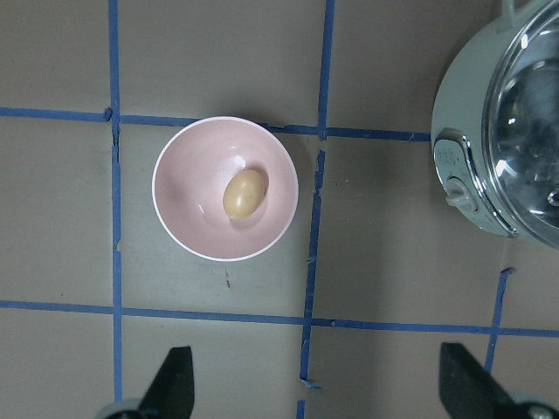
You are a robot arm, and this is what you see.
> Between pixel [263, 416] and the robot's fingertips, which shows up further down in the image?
Pixel [263, 416].
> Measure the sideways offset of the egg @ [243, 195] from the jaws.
5.6 cm to the left.
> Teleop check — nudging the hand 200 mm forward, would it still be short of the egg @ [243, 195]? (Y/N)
Y.
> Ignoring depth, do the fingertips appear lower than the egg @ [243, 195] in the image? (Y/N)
Y.
